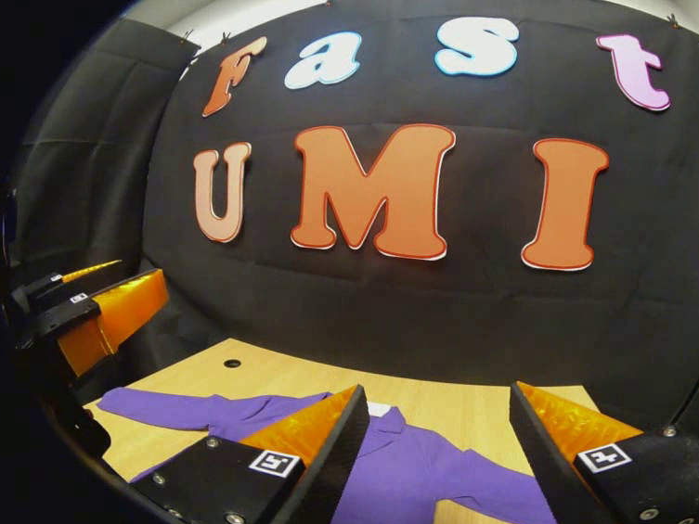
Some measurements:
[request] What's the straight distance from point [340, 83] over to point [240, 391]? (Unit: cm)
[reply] 85.0 cm
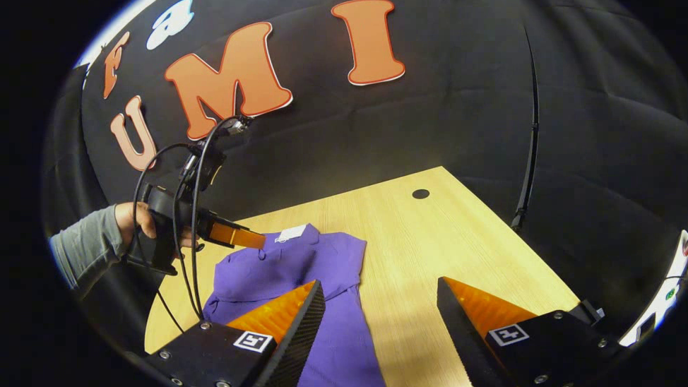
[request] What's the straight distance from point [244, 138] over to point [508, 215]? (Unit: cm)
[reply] 109.1 cm
